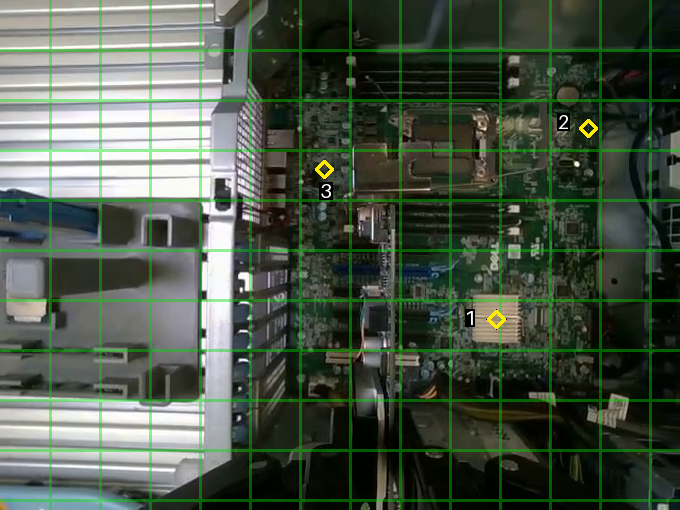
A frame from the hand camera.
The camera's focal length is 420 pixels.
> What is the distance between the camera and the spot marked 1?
15.3 in.
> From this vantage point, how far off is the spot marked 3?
15.8 in.
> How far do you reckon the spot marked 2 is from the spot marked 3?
9.9 in.
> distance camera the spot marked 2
15.2 in.
